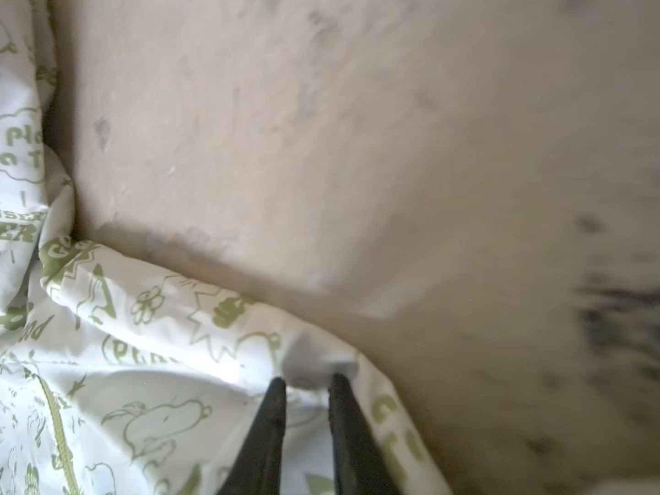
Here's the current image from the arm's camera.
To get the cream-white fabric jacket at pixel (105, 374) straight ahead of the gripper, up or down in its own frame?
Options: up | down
down
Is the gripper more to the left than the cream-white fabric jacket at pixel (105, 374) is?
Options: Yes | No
No
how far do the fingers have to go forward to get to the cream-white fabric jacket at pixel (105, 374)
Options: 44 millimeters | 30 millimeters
44 millimeters
